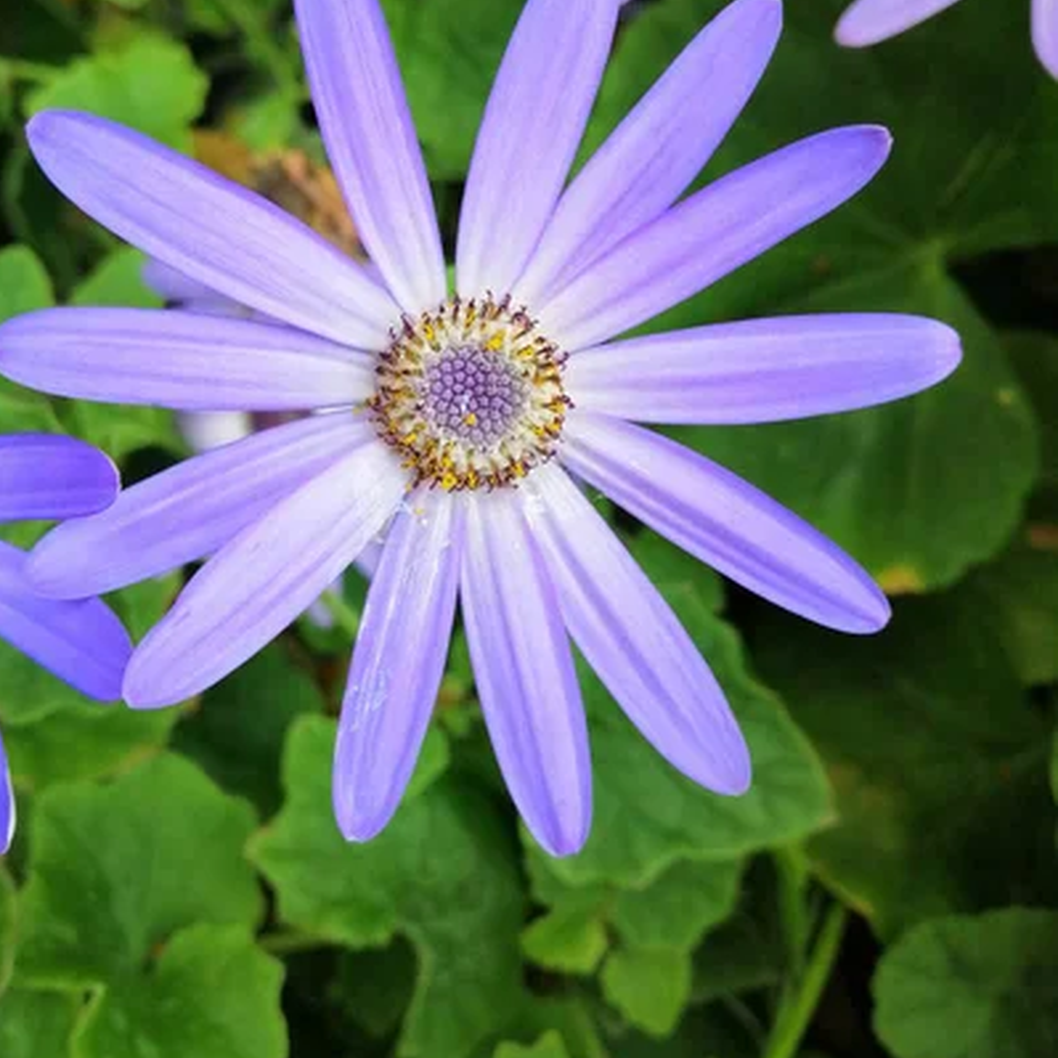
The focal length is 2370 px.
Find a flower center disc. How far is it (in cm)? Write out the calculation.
Position in the image: (470, 396)
Edges: (441, 489), (505, 298)
Apparent size = √((505 - 441)² + (489 - 298)²) = 201 px
True size ≈ 1.3 cm
Depth = focal length · true size / apparent size = 2370 · 1.3 / 201 = 15.3 cm
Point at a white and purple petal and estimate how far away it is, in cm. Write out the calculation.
Position in the image: (767, 367)
Edges: (566, 388), (958, 351)
Apparent size = √((958 - 566)² + (388 - 351)²) = 394 px
True size ≈ 2.3 cm
Depth = focal length · true size / apparent size = 2370 · 2.3 / 394 = 13.8 cm
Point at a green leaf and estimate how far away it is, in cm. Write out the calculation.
Position in the image: (407, 894)
Edges: (285, 749), (507, 1019)
Apparent size = √((507 - 285)² + (1019 - 749)²) = 350 px
True size ≈ 2.7 cm
Depth = focal length · true size / apparent size = 2370 · 2.7 / 350 = 18.3 cm
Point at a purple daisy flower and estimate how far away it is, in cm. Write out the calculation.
Position in the image: (475, 388)
Edges: (38, 579), (881, 157)
Apparent size = √((881 - 38)² + (579 - 157)²) = 943 px
True size ≈ 5.6 cm
Depth = focal length · true size / apparent size = 2370 · 5.6 / 943 = 14.1 cm
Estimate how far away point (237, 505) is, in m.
0.138
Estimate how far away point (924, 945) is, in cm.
18.8
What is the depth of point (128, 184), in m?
0.131
